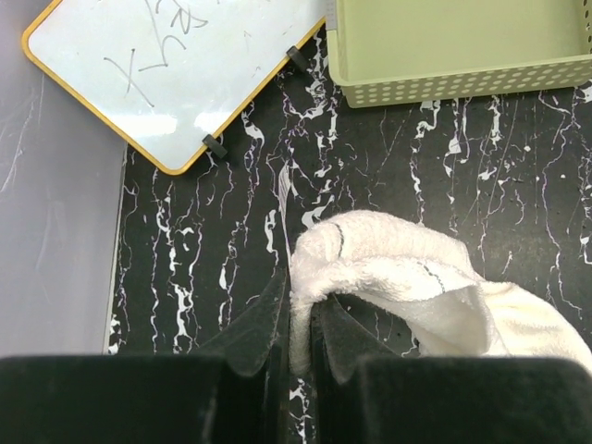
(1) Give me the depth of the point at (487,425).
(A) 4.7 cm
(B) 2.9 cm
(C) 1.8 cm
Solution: (B)
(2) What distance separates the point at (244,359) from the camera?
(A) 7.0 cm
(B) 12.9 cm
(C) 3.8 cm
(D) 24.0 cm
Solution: (A)
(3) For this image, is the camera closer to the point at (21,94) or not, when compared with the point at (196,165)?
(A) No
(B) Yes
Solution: (B)
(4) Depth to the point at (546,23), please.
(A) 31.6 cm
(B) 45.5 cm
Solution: (B)
